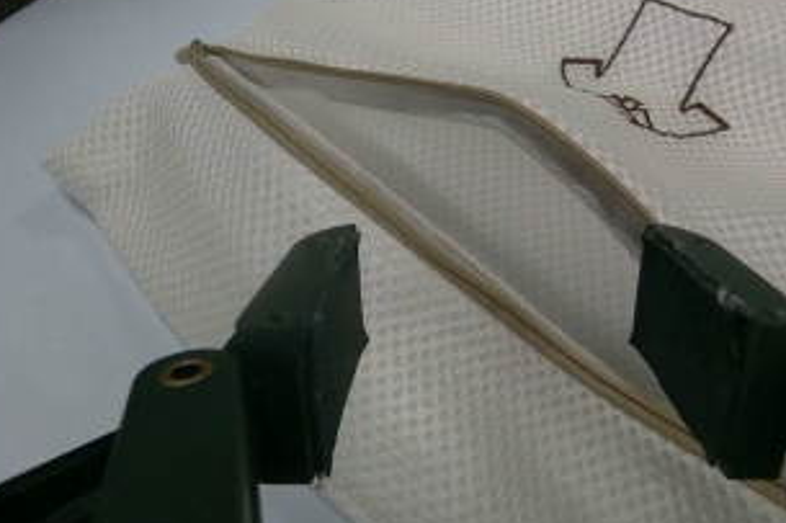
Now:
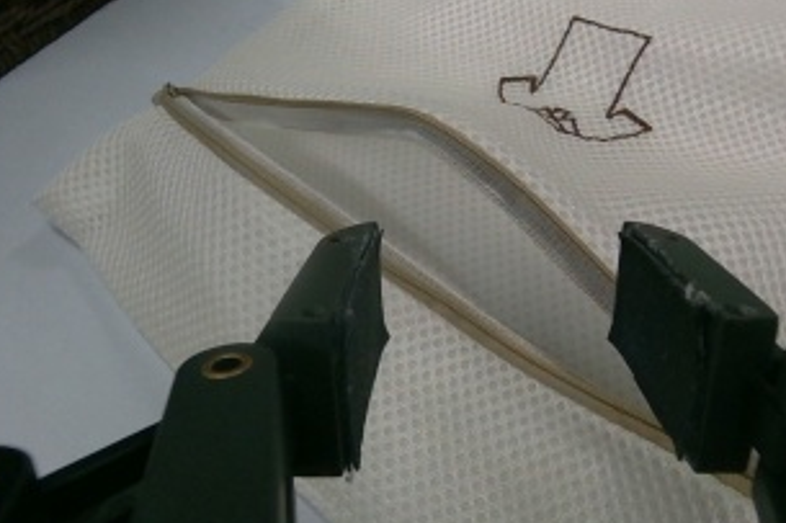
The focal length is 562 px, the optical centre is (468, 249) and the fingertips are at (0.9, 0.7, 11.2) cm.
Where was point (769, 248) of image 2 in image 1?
out of view
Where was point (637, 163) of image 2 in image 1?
[715, 164]
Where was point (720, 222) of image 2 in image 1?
out of view
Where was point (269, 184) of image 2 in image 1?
[314, 160]
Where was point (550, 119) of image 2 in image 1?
[621, 109]
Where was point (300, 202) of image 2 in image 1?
[347, 181]
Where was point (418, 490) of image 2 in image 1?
[444, 490]
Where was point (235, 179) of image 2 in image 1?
[276, 152]
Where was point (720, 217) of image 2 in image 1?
out of view
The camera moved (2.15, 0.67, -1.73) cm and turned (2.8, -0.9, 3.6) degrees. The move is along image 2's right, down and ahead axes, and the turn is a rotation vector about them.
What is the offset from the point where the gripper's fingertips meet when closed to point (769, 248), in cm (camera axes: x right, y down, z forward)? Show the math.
Match in image 1: out of view, so can't triangulate
Estimated depth ≈ 16.6 cm
Right of the camera = (x − centre x) × depth ÷ focal length = (769 − 468) × 16.6 ÷ 562 = 8.9 cm
Down from the camera = (y − centre y) × depth ÷ focal length = (248 − 249) × 16.6 ÷ 562 = 0.0 cm
From the fingertips = (right, down, depth) − fingertips = (8.9, 0.0, 16.6) − (0.9, 0.7, 11.2) = (8.0, -0.7, 5.4) cm
Would closing now pinch that exact spot? no
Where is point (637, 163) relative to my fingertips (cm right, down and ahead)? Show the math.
Match in image 1: (715, 164)
Lens distortion: small
With the camera's turn undone = (715, 164) rotated by (-2.8, 0.9, -3.6) degrees = (719, 176)
Disparity in x = 719 − 637 = 82 px
Pixels from centre = 719 − 468 = 251 px
Depth = (focal length × move right − pixels from centre × move ahead) ÷ disparity = (562 × 2.15 − 251 × (-1.73)) ÷ 82 = (1208.3 − (-434.23)) ÷ 82 = 1642.53 ÷ 82 = 20.0 cm
Right of the camera = (x − centre x) × depth ÷ focal length = (637 − 468) × 20.0 ÷ 562 = 6.0 cm
Down from the camera = (y − centre y) × depth ÷ focal length = (163 − 249) × 20.0 ÷ 562 = -3.1 cm
From the fingertips = (right, down, depth) − fingertips = (6.0, -3.1, 20.0) − (0.9, 0.7, 11.2) = (5.1, -3.8, 8.8) cm
Would closing now pinch that exact spot? no
